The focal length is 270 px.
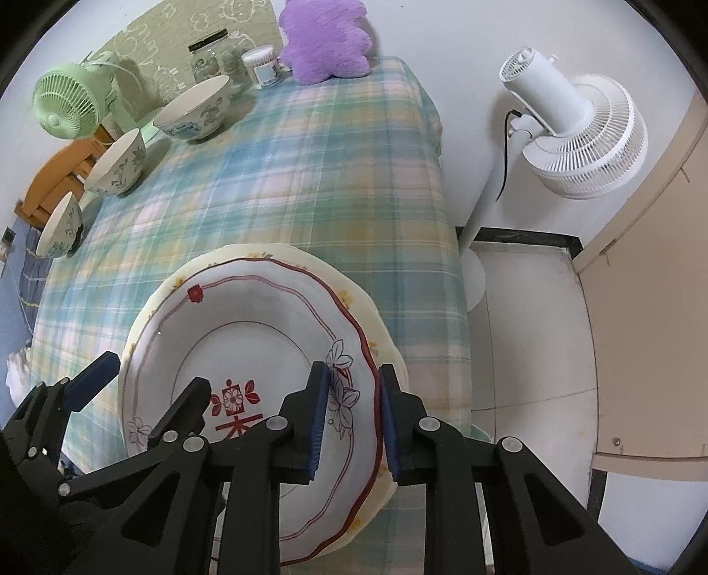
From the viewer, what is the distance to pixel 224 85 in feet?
0.787

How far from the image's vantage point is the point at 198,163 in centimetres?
28.4

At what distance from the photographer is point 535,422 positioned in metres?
0.740

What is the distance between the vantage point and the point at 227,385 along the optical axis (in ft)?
0.504

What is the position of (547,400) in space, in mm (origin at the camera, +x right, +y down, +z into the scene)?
(708, 354, 759)

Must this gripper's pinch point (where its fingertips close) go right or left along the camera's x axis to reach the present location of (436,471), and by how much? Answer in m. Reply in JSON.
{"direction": "right", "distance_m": 0.021}

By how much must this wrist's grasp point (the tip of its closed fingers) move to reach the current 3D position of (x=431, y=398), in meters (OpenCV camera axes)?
(0.050, 0.025, 0.034)

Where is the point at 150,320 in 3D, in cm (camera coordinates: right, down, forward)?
(-14.1, 1.3, 15.3)

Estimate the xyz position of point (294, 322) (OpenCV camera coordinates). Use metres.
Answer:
(-0.031, 0.010, 0.146)

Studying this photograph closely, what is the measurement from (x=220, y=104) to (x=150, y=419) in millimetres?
364

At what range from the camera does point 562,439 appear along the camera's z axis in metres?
0.691

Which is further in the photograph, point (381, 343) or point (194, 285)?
point (194, 285)

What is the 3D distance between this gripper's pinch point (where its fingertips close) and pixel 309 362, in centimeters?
2.9

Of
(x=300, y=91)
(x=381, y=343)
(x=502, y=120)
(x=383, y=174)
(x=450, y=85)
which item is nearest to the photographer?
(x=381, y=343)

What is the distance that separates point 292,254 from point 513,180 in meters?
0.815

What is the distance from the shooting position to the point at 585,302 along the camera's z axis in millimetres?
850

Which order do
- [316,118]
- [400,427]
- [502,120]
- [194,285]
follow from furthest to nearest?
1. [502,120]
2. [316,118]
3. [194,285]
4. [400,427]

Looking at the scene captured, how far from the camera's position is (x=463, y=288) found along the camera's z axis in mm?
197

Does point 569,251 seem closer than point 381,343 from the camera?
No

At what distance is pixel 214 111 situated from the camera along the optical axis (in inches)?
10.17

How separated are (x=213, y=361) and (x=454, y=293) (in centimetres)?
17.3

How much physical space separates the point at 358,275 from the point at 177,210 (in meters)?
0.232

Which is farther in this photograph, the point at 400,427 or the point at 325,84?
the point at 325,84

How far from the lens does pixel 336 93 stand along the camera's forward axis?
0.994 feet

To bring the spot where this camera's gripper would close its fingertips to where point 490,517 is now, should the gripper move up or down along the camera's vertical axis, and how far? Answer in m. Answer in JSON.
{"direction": "down", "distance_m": 0.028}

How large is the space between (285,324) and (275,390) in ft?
0.130

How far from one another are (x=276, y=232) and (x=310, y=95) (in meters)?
0.256
